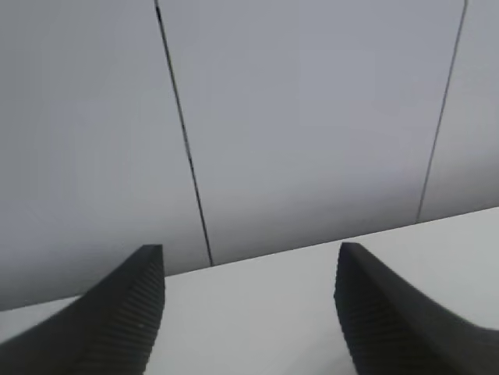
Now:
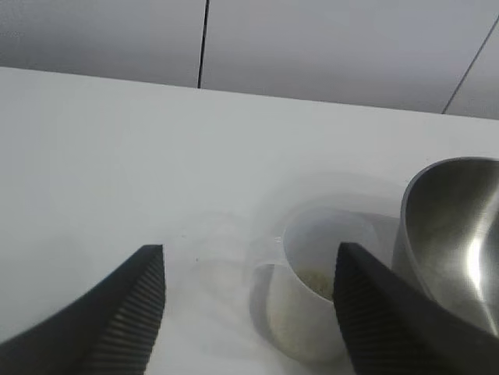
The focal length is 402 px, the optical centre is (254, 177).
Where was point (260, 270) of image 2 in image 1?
out of view
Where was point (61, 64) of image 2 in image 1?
[81, 273]
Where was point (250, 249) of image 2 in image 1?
out of view
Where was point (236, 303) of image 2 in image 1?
out of view
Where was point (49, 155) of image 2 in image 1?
out of view
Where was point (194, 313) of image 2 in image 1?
out of view
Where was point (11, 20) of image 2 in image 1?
[35, 258]
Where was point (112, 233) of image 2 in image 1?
out of view
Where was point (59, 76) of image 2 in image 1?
hidden
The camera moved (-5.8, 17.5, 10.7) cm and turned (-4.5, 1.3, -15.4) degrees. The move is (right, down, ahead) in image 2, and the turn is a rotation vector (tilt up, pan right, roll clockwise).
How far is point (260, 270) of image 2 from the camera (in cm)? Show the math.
Same point in image 1: out of view, so can't triangulate
Estimated depth ~ 31.1 cm
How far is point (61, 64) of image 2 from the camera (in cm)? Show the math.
Same point in image 1: (81, 273)
Lens distortion: small
Corrected for the turn = (81, 273) rotated by (4.5, -1.3, 15.4) degrees = (57, 191)
Parallax in y = 191 - 64 = 127 px
Pixels from centre = 191 - 177 = 14 px
Depth = (focal length * move down - pixels from centre * move ahead) / parallax = (402 * 17.5 - 14 * 10.7) / 127 = (7035 - 149.8) / 127 = 6885.2 / 127 = 54.2 cm
